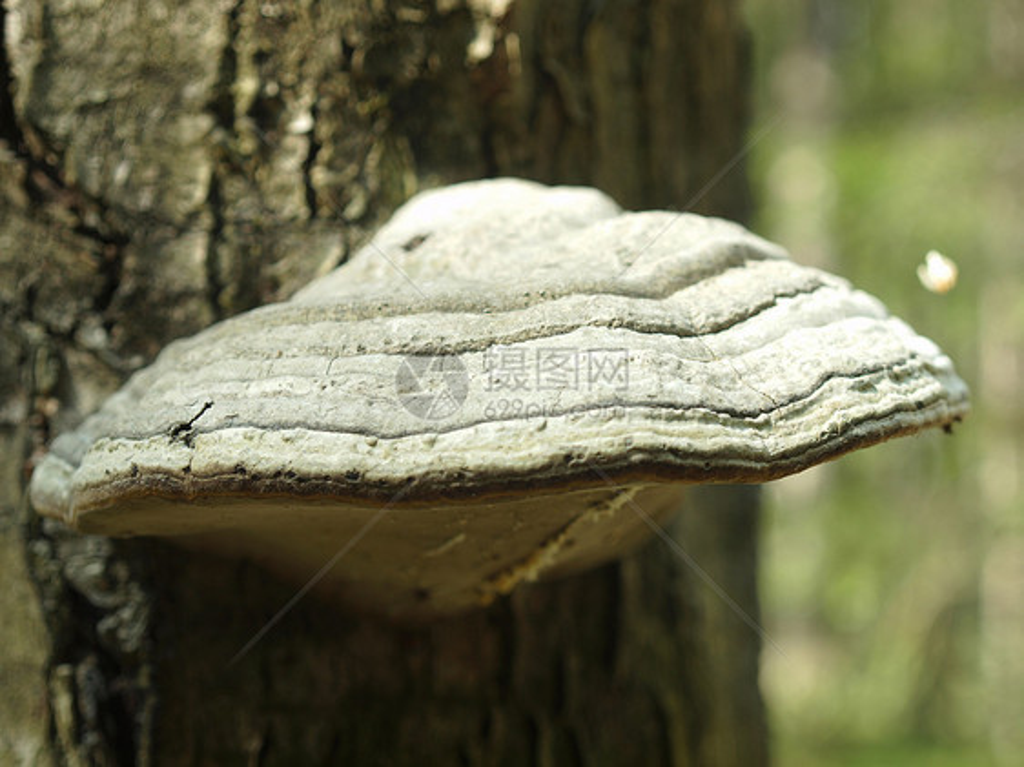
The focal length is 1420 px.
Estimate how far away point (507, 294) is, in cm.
30.0
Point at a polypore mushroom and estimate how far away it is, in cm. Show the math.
Position in the image: (498, 399)
Edges: (31, 487), (928, 341)
Span in the image = sqrt((928 - 31)^2 + (487 - 341)^2) = 909 px
Real span: about 19.0 cm
Depth = focal length * real span / span in the image = 1420 * 19.0 / 909 = 29.7 cm
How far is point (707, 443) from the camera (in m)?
0.27
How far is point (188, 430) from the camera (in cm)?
28.7
